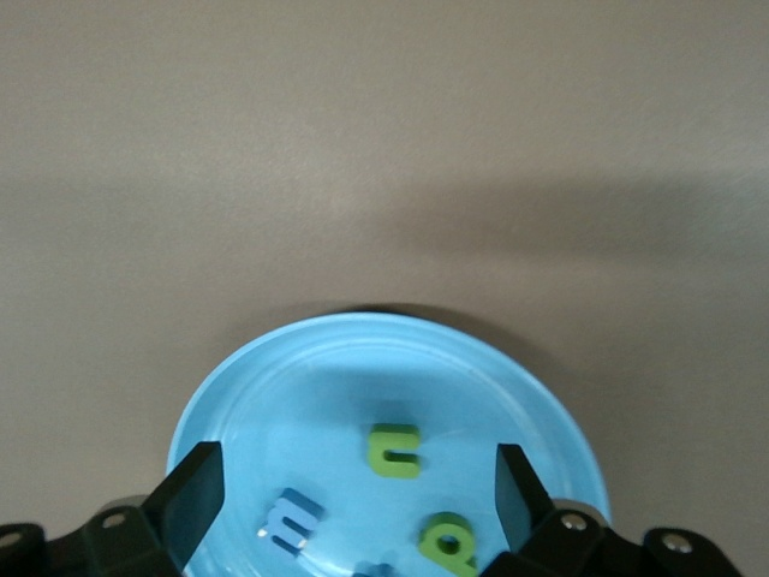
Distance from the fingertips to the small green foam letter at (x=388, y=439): 47 millimeters.
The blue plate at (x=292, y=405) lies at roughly 222 millimeters from the camera.
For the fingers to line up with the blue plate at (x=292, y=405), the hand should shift 35 millimeters to the left.
